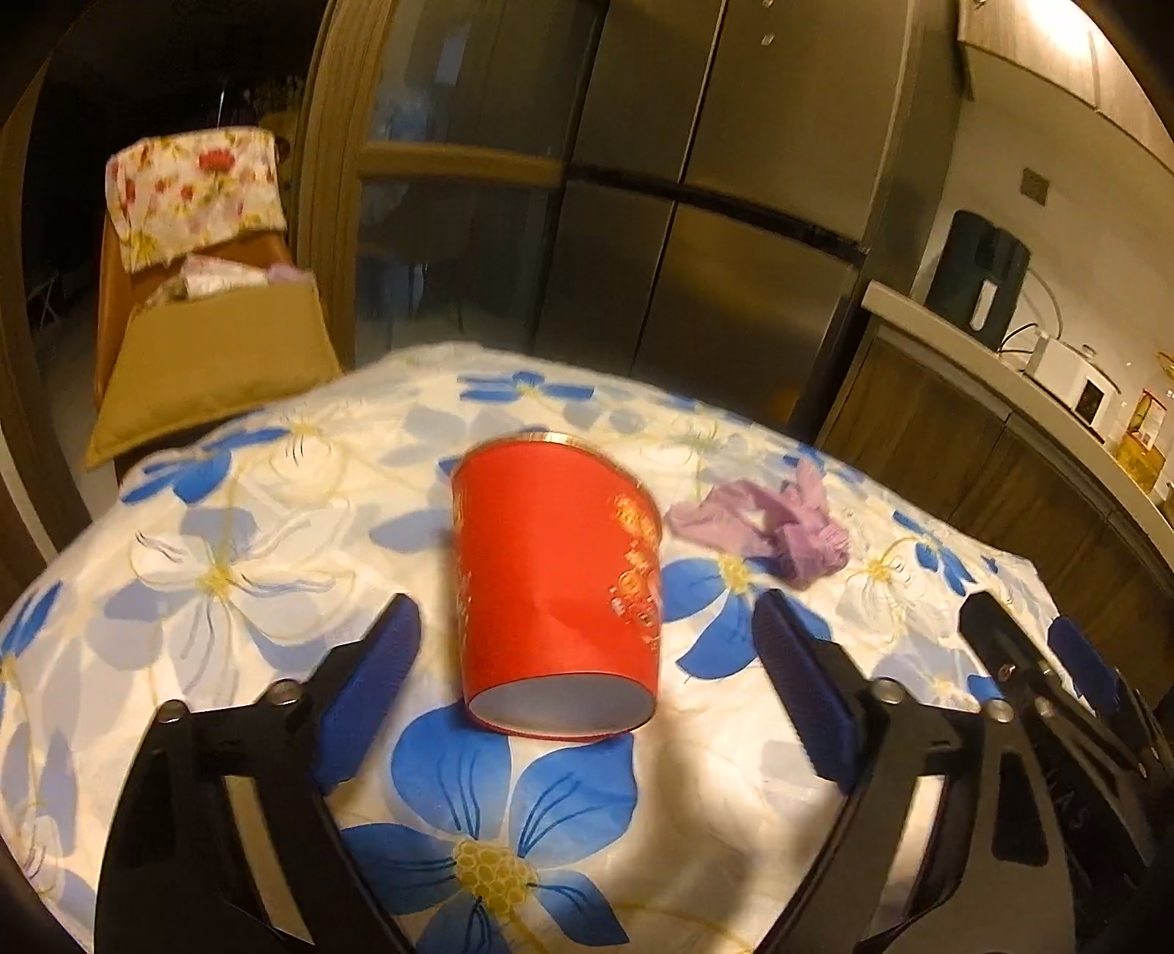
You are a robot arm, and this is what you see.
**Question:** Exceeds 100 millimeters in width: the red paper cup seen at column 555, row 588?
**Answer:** No

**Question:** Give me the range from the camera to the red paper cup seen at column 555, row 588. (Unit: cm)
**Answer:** About 11.3 centimeters

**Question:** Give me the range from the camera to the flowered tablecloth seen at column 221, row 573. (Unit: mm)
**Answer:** About 129 millimeters

